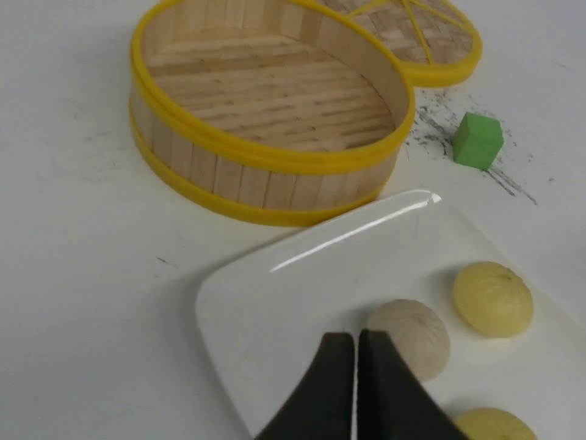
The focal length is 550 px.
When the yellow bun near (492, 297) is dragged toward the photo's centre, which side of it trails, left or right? right
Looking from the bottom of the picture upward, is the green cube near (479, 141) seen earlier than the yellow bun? no
